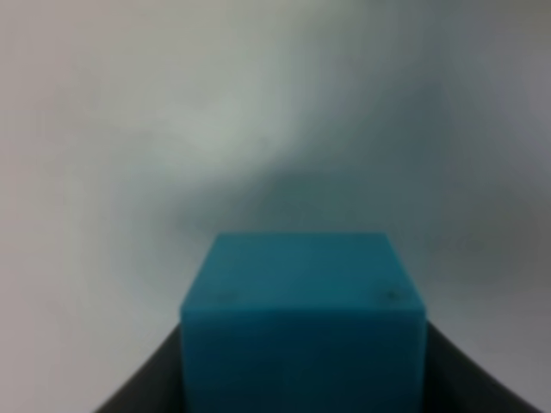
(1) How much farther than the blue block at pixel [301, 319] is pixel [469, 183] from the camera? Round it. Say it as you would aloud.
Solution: seven centimetres
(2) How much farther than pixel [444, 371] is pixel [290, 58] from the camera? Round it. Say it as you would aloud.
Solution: six centimetres
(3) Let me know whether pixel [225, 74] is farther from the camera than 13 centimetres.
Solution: yes
